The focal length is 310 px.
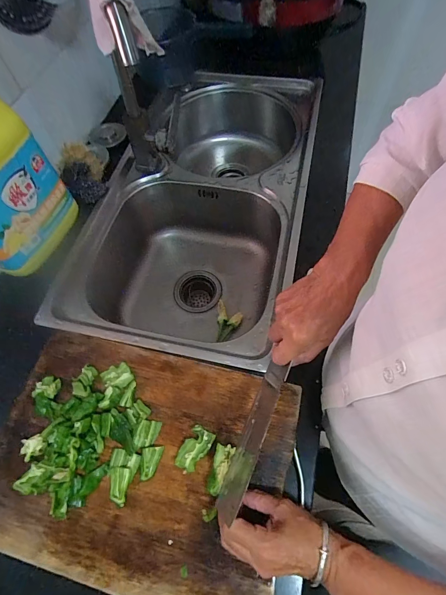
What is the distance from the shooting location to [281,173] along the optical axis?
64.3 cm

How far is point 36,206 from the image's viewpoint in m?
0.494

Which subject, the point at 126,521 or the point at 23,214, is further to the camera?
the point at 23,214

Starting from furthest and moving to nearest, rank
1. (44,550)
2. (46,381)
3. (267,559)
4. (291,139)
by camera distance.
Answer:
(291,139), (46,381), (44,550), (267,559)

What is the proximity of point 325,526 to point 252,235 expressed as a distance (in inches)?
21.67

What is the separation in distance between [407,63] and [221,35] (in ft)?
2.045

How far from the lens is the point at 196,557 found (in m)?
0.348

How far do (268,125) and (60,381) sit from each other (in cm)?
79.8

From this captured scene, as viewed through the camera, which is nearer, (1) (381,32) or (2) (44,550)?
(2) (44,550)

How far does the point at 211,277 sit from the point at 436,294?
1.871ft

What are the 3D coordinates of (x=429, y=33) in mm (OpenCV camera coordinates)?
(618, -789, 934)

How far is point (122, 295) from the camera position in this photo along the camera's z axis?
2.259ft

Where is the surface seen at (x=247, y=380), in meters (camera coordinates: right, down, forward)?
(0.033, 0.115, 0.431)

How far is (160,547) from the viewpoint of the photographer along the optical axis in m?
0.353

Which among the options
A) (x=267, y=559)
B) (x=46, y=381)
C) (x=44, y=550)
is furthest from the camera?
(x=46, y=381)

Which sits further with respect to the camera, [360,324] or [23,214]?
[23,214]

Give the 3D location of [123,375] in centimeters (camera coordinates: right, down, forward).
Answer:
(-13.9, 11.0, 43.8)

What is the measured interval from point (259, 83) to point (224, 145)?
17.2 cm

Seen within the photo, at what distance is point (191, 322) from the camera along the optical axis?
2.259 feet

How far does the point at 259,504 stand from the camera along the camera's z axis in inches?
13.50

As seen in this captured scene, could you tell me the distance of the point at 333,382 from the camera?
36.4 centimetres

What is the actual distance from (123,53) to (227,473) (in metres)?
0.500

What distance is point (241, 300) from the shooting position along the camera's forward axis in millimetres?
711
